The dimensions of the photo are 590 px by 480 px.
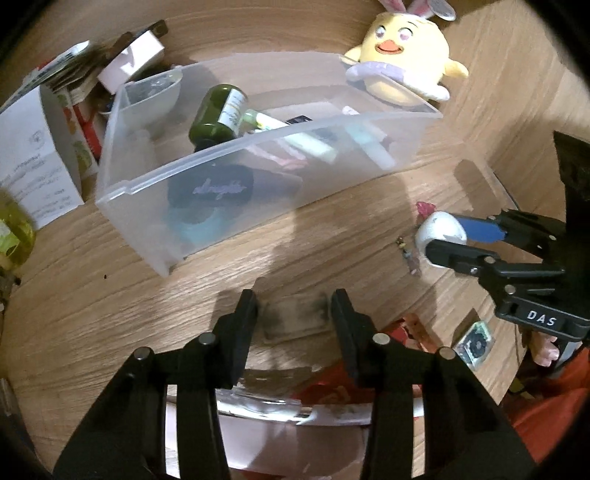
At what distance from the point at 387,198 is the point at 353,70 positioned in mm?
169

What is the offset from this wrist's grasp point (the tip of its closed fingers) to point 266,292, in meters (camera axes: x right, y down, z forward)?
(-0.017, -0.003, 0.003)

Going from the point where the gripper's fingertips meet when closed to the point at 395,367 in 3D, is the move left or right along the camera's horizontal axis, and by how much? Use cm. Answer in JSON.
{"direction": "right", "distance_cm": 3.2}

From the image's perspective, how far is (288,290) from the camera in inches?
5.36

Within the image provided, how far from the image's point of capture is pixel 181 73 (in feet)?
0.493

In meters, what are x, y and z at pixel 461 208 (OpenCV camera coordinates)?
(0.183, -0.034, 0.198)

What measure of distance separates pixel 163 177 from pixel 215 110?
0.107 meters

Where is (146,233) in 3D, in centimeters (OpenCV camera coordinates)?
(-7.2, -0.3, 9.3)

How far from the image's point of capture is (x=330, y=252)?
0.502ft

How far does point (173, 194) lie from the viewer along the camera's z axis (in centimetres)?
8.6

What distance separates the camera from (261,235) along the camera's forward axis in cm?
15.5

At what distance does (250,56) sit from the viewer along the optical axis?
0.172m

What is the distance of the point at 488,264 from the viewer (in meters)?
0.099

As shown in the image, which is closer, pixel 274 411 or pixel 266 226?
pixel 274 411

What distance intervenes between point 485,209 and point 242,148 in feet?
0.929

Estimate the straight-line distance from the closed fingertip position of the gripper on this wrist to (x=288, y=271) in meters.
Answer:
0.019

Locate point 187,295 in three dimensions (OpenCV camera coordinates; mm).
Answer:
(-66, 35, 126)

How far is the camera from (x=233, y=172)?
0.100m

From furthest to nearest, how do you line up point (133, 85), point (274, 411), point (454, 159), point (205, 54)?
point (454, 159)
point (205, 54)
point (133, 85)
point (274, 411)

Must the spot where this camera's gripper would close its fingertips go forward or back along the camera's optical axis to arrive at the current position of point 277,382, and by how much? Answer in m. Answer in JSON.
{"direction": "back", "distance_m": 0.023}

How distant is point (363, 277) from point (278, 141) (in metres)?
0.101

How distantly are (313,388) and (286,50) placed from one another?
0.410 m

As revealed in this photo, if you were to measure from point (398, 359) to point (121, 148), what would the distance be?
0.558 ft

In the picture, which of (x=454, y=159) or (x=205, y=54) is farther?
(x=454, y=159)

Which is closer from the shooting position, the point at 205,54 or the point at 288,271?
the point at 288,271

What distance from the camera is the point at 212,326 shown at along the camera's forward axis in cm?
11.9

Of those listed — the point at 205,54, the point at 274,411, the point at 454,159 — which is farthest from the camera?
the point at 454,159
